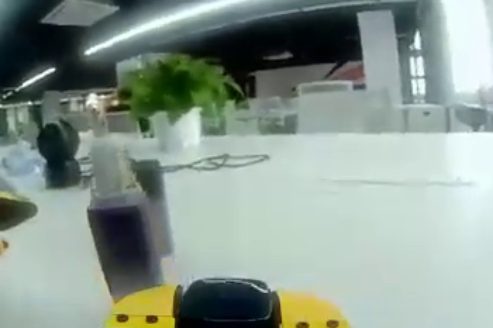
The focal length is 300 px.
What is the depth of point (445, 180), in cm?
37.3
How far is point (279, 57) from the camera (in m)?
4.940
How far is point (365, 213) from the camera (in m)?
0.311
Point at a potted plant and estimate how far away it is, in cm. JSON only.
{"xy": [176, 87], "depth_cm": 83.8}
